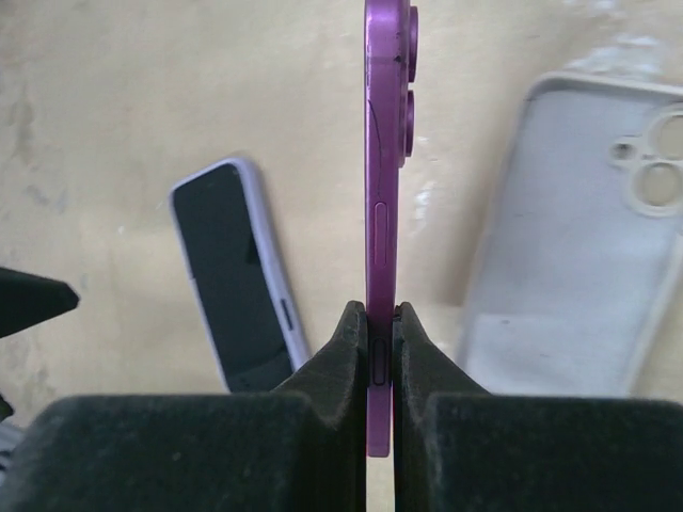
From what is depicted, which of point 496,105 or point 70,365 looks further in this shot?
point 70,365

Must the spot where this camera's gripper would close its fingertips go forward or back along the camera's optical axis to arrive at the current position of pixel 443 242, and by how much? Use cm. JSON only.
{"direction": "forward", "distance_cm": 7.3}

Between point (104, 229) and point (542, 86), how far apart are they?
1.130 ft

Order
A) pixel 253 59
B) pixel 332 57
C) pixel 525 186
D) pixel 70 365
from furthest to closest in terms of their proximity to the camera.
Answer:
pixel 70 365 > pixel 253 59 > pixel 332 57 > pixel 525 186

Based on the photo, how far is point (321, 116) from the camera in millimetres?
250

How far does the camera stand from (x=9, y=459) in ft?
1.884

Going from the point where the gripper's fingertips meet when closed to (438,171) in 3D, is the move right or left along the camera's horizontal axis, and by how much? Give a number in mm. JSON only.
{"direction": "right", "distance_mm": 33}

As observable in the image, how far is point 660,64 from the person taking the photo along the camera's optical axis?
160mm

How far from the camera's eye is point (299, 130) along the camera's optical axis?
261mm

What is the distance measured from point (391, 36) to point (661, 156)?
13.3cm

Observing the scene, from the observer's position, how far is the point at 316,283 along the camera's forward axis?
0.893 feet

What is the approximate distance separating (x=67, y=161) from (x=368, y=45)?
15.19 inches

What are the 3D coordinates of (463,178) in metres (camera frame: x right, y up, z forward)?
(0.057, 0.036, 0.211)

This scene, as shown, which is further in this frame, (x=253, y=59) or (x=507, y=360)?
(x=253, y=59)

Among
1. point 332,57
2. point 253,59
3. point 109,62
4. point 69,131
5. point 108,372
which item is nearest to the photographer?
point 332,57

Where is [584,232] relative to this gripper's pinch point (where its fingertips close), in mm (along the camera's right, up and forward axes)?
(88, 28, 36)

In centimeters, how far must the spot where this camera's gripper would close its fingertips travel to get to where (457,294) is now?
8.6

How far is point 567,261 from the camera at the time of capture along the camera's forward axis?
0.191m

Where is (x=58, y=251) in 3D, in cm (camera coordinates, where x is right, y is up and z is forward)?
(-25.3, 0.4, 43.9)

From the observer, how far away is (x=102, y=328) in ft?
1.371

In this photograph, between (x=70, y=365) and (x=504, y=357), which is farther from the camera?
(x=70, y=365)

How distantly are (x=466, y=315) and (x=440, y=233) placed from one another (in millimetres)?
42

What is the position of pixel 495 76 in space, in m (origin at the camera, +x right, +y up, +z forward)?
(0.067, 0.078, 0.195)

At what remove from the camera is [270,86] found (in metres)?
0.267

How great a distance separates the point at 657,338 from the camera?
175 mm

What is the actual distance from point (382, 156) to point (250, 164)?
0.191 meters

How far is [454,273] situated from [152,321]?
0.256 metres
